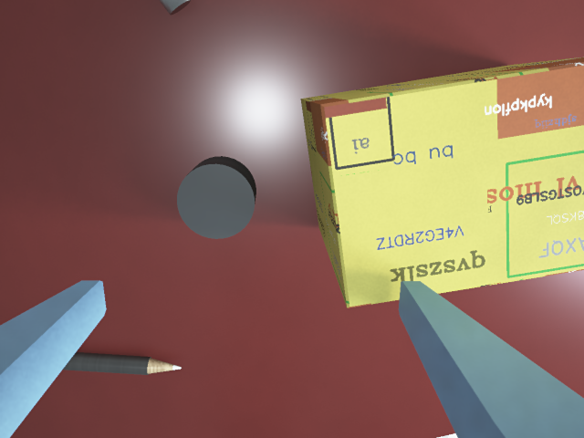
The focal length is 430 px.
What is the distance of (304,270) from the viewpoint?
0.217 metres

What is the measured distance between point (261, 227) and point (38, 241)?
0.106 metres

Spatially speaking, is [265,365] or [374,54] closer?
[374,54]

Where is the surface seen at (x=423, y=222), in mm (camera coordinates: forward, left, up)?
(125, -38, -1)

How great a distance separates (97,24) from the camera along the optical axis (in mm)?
181

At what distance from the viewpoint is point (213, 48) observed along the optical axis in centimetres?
18.6

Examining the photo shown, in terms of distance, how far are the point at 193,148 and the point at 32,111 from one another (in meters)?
0.071

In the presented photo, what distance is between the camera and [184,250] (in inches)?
8.30

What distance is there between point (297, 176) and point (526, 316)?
0.472 feet

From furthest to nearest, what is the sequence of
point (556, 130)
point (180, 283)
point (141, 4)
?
point (180, 283) > point (141, 4) > point (556, 130)

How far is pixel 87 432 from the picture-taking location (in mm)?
238

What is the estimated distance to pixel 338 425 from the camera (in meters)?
0.244

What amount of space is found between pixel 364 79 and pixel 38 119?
0.473 feet

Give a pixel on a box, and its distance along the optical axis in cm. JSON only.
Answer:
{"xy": [451, 179], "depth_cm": 12.2}

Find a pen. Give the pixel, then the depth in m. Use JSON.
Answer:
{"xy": [117, 364], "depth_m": 0.217}

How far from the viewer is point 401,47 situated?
0.620 ft

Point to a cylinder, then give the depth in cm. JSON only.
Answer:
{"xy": [217, 197], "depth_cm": 18.2}

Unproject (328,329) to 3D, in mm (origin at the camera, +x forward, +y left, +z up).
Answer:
(227, -19, -58)

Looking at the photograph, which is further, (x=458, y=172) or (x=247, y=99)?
(x=247, y=99)

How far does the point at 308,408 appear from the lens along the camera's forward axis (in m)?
0.240
